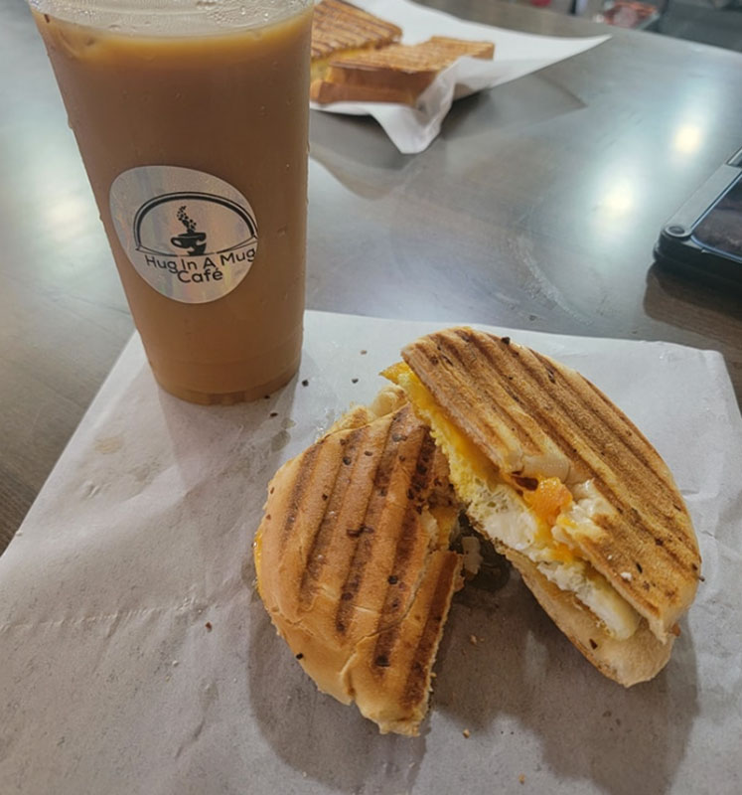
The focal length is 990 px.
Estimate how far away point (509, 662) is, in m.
0.276
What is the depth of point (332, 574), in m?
0.268
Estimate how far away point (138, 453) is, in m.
0.324
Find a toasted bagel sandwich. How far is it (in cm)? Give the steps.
Position in the image: (560, 492)
Edges: (441, 331), (670, 647)
Apparent span = √((670 - 441)² + (647 - 331)²) = 390 px
Physical span ≈ 10.9 cm
Depth = focal length · physical span / apparent span = 990 · 10.9 / 390 = 27.7 cm
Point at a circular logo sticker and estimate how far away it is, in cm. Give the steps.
Position in the image: (184, 231)
Edges: (115, 179), (244, 276)
Apparent span = √((244 - 115)² + (276 - 179)²) = 161 px
Physical span ≈ 4.7 cm
Depth = focal length · physical span / apparent span = 990 · 4.7 / 161 = 28.9 cm
